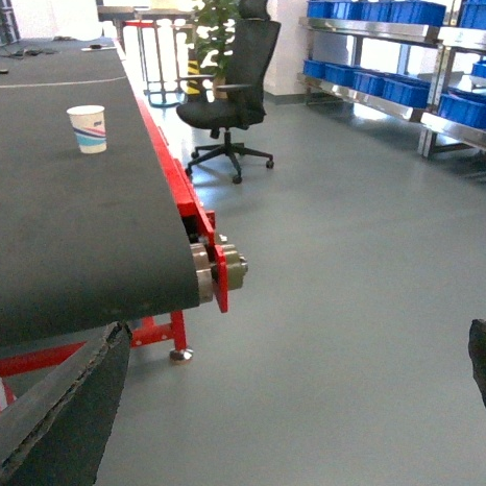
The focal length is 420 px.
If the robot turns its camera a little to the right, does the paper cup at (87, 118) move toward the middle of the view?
no
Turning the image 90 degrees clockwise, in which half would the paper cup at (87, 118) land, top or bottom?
top
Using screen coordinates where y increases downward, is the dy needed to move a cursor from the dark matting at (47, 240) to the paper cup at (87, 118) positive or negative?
negative
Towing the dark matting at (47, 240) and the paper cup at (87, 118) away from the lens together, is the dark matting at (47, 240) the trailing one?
yes
